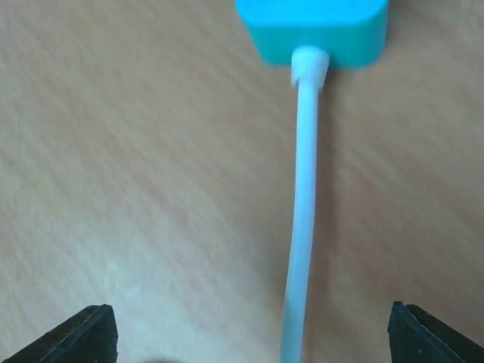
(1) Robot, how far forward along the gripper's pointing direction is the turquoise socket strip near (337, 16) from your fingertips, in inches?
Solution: 2.3 inches
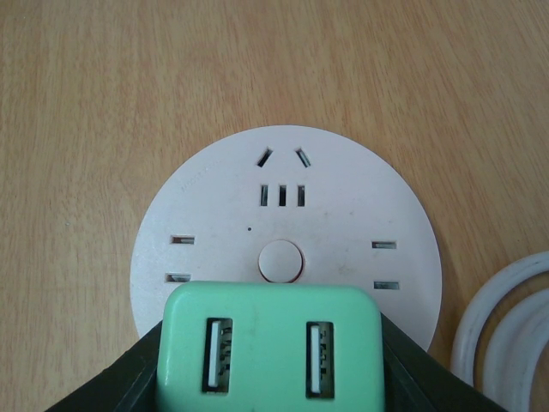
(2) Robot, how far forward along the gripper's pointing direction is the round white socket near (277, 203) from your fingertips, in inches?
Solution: 1.3 inches
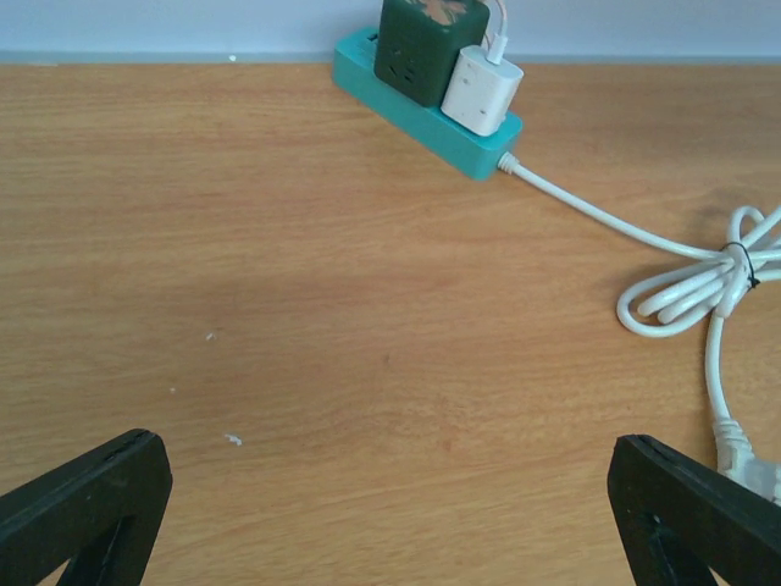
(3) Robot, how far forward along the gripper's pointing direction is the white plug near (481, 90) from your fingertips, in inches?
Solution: 10.5 inches
